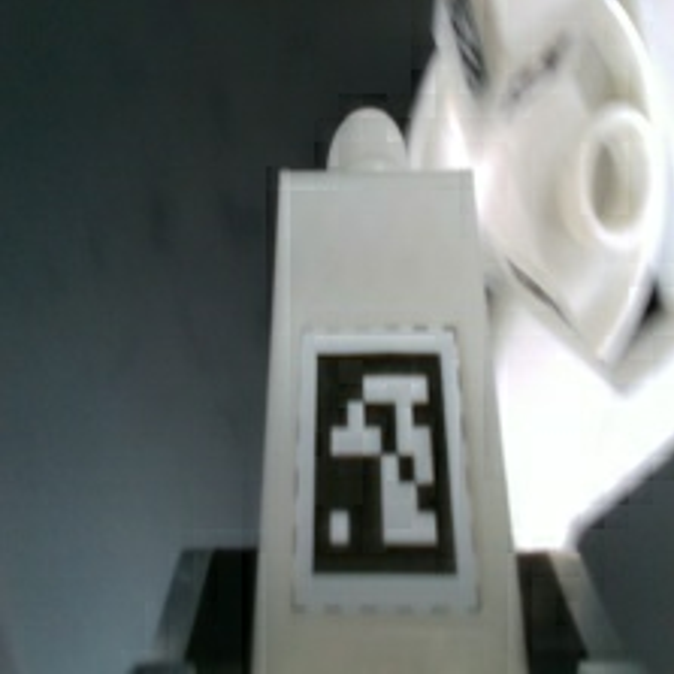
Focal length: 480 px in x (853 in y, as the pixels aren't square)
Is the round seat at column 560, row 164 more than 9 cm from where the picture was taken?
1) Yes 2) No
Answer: 1
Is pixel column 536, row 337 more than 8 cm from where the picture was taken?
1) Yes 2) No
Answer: 1
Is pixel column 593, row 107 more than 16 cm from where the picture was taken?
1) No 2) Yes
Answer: 2
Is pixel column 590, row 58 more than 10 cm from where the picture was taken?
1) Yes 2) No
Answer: 1
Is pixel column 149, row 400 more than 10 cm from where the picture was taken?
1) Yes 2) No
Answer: 1
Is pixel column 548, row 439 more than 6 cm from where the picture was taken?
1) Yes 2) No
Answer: 1
